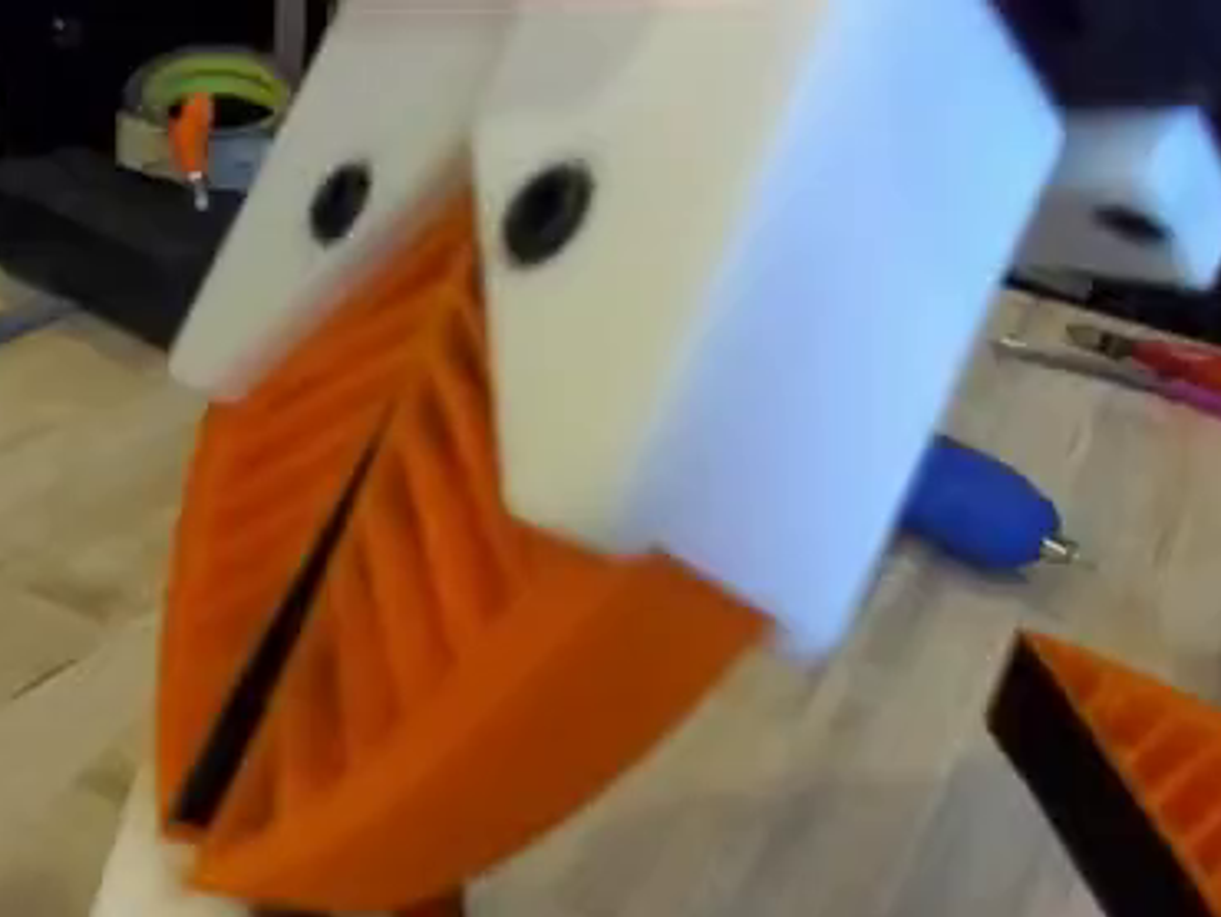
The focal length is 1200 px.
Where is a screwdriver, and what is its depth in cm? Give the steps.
Pixel: (975, 512)
Opposite edges: (971, 567), (1018, 472)
Apparent size = √((1018 − 971)² + (567 − 472)²) = 106 px
Actual size ≈ 4.7 cm
Depth = focal length × actual size / apparent size = 1200 × 4.7 / 106 = 53.2 cm
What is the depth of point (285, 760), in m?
0.121
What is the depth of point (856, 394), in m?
0.108
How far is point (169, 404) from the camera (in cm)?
60.1
